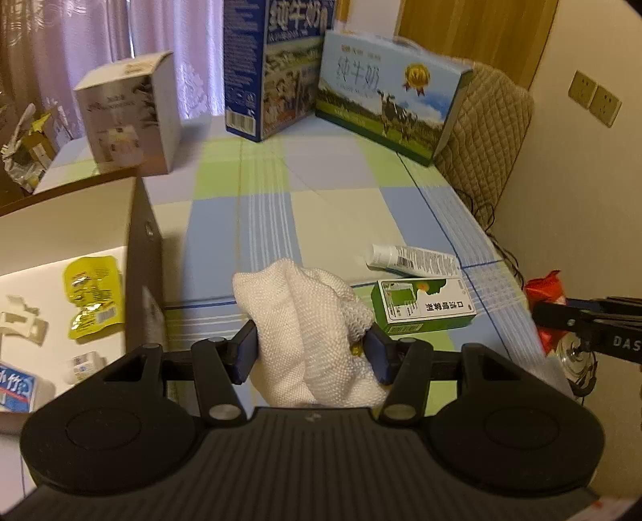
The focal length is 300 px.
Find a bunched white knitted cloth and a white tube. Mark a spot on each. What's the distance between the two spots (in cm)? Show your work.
Bunched white knitted cloth: at (308, 321), depth ≈ 12.0 cm
White tube: at (413, 261), depth ≈ 34.6 cm
Offset across the image ≈ 12.3 cm
Depth offset = 34.6 - 12.0 = 22.6 cm
Straight-line distance = √(offset across the image² + depth offset²) = √(12.3² + 22.6²) = 25.7 cm
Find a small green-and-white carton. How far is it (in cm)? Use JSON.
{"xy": [423, 307], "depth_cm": 29.1}
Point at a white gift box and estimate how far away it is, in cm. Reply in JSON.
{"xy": [132, 116], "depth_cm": 33.0}
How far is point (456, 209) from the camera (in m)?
0.447
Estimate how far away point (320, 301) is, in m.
0.124
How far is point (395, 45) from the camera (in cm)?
41.1
